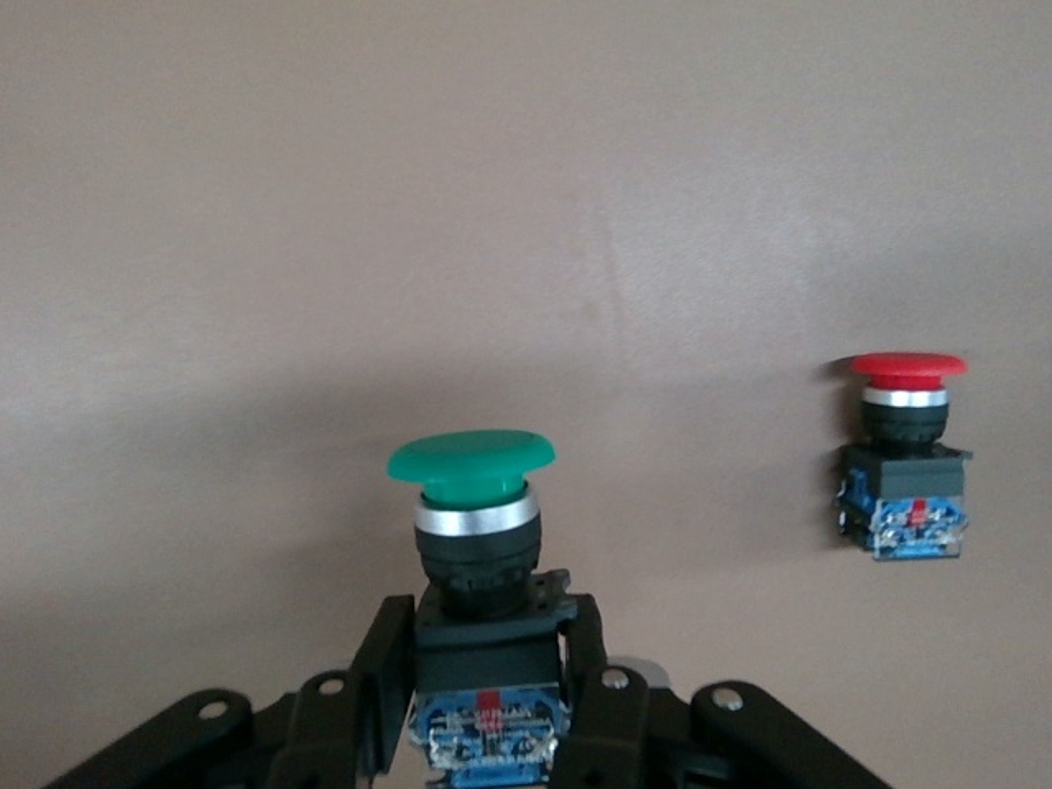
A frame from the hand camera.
Question: Sweeping the gripper from the image's right edge toward its left edge, which object does it meet first, the green-capped button near (472, 469) or the red-capped button near (893, 370)?
Answer: The red-capped button.

Question: After a 180-degree roll of the camera about its lens axis, is the red-capped button near (893, 370) pictured to the left or right of the green-capped button near (472, 469)?
Answer: Left.

Question: Is it correct to say that the green-capped button near (472, 469) sits nearer to the camera than the red-capped button near (893, 370)?
Answer: Yes.

Question: Would `dist(the green-capped button near (472, 469)) < dist(the red-capped button near (893, 370))` evaluate to true, with dist measured from the camera?
Answer: Yes.

